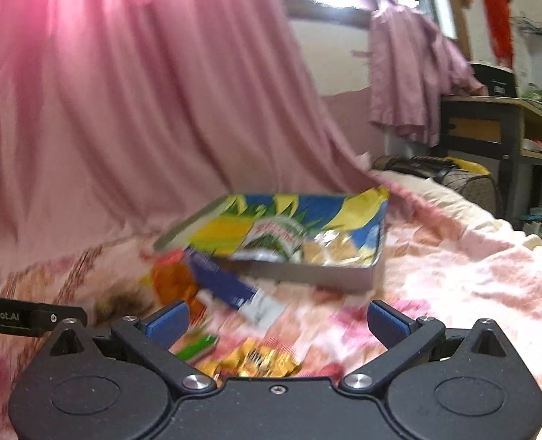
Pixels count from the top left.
Question: Point (61, 271) is how far from the camera? Use centimeters. Format: JSON
Answer: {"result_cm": 40.5}

Question: how far is point (290, 380) from point (165, 41) in real life
Use centimeters. Format: JSON
Answer: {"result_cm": 67.3}

Question: Could you estimate how far point (165, 41) is from the camera? Use centimeters. Format: JSON
Answer: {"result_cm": 49.7}

Question: Depth check: which is nearer the camera, point (290, 380) or point (49, 271)? Format: JSON
Answer: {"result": "point (290, 380)"}

